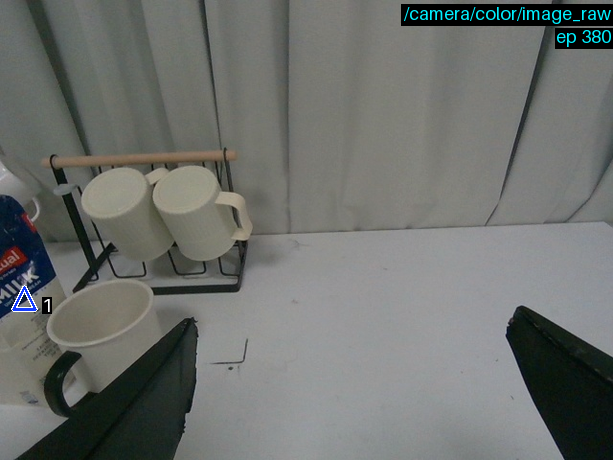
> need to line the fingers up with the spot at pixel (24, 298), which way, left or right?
left
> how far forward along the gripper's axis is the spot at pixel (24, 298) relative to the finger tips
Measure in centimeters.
approximately 18.0 cm
